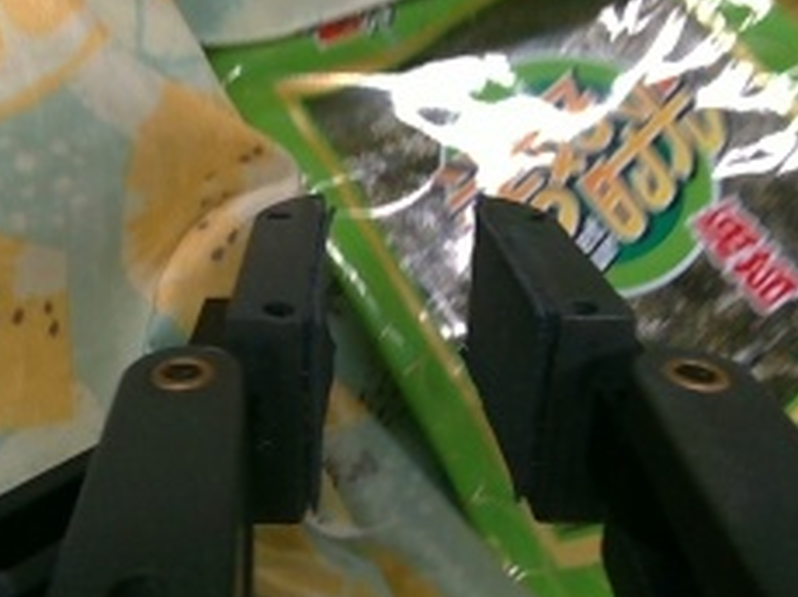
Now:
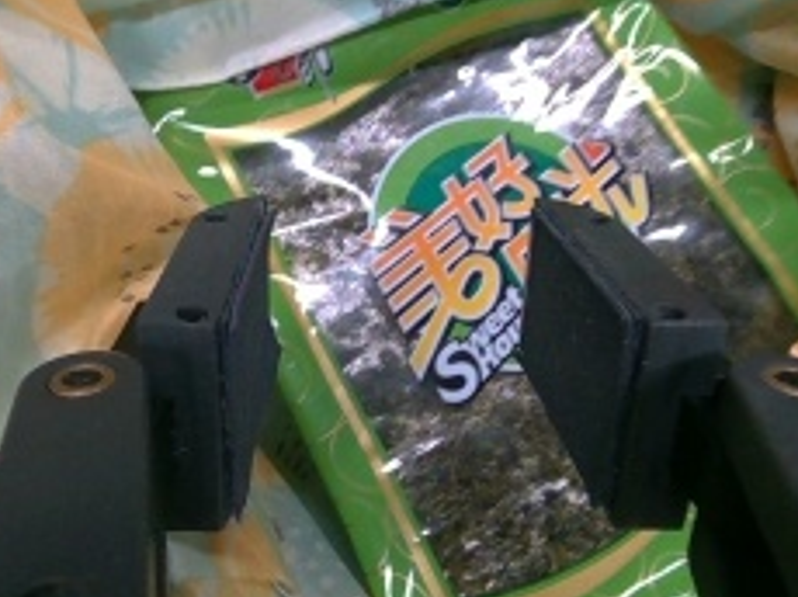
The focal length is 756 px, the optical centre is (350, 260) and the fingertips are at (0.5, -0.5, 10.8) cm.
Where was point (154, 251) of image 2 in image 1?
[234, 179]
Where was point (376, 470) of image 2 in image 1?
[466, 402]
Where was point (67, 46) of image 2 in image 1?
out of view
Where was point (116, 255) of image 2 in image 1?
[198, 181]
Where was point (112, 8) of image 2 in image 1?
out of view
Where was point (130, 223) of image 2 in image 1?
[211, 149]
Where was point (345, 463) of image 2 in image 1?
[433, 394]
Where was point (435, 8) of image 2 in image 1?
out of view
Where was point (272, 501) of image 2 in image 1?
[362, 435]
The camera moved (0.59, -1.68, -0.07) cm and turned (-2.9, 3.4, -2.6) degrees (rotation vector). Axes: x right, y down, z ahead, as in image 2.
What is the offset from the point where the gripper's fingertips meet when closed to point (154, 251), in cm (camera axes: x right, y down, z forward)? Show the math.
Same point in image 1: (234, 179)
Lens distortion: small
Without the rotation = (234, 179) rotated by (2.9, -3.4, 2.6) degrees = (191, 133)
Shift in y = 133 - 251 = -118 px
Pixels from centre = 133 - 260 = -127 px
Depth = (focal length * move down - pixels from centre * move ahead) / shift = (756 * (-1.68) - (-127) * (-0.07)) / (-118) = (-1270.08 - 8.89) / (-118) = -1278.97 / (-118) = 10.8 cm
Right of the camera = (x - centre x) * depth / focal length = (154 - 350) * 10.8 / 756 = -2.8 cm
Down from the camera = (y - centre y) * depth / focal length = (251 - 260) * 10.8 / 756 = -0.1 cm
Offset = (right, down, depth) - fingertips = (-2.8, -0.1, 10.8) - (0.5, -0.5, 10.8) = (-3.3, 0.4, 0.0) cm
Would the fingertips close on that exact spot? maybe
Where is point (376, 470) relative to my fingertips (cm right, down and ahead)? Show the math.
Same point in image 1: (466, 402)
Lens distortion: small
Without the rotation = (466, 402) rotated by (2.9, -3.4, 2.6) degrees = (414, 366)
Shift in y = 366 - 470 = -104 px
Pixels from centre = 366 - 260 = 106 px
Depth = (focal length * move down - pixels from centre * move ahead) / shift = (756 * (-1.68) - 106 * (-0.07)) / (-104) = (-1270.08 - (-7.42)) / (-104) = -1262.66 / (-104) = 12.1 cm
Right of the camera = (x - centre x) * depth / focal length = (376 - 350) * 12.1 / 756 = 0.4 cm
Down from the camera = (y - centre y) * depth / focal length = (470 - 260) * 12.1 / 756 = 3.4 cm
Offset = (right, down, depth) - fingertips = (0.4, 3.4, 12.1) - (0.5, -0.5, 10.8) = (-0.1, 3.9, 1.3) cm
Would the fingertips close on that exact spot? no
